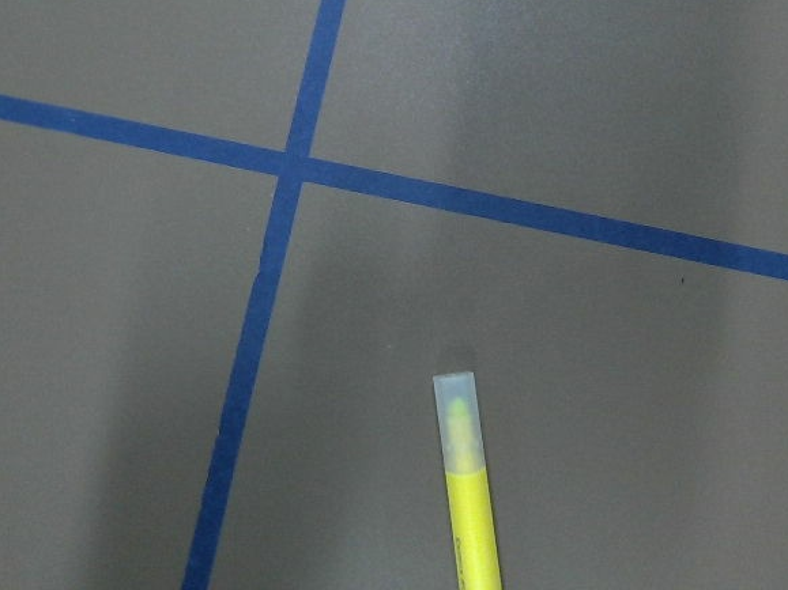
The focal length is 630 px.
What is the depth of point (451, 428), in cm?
23.8
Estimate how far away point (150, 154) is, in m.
0.254
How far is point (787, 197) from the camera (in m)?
0.248
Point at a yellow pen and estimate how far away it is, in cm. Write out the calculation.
Pixel: (471, 515)
Opposite edges: (446, 485), (486, 480)
Size in pixels = √((486 - 446)² + (485 - 480)²) = 40 px
Actual size ≈ 1.5 cm
Depth = focal length · actual size / size in pixels = 630 · 1.5 / 40 = 23.6 cm
